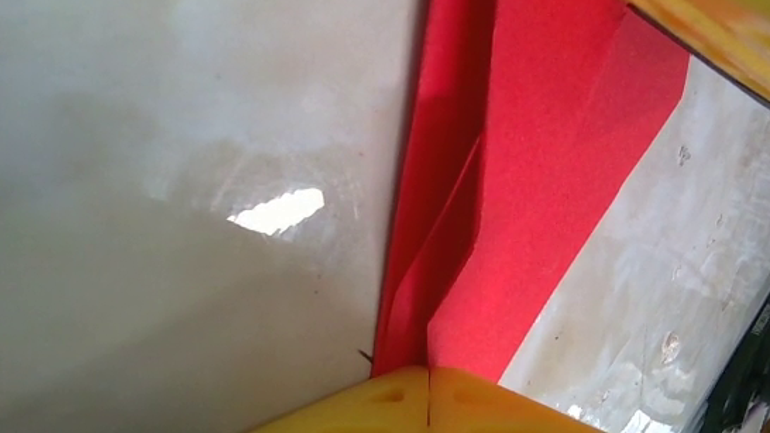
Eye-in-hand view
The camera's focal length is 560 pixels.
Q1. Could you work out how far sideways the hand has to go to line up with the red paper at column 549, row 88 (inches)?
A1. Right 0.7 inches

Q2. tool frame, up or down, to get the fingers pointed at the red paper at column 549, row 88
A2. Up

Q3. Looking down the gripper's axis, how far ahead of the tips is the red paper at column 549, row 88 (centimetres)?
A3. 1.9 centimetres

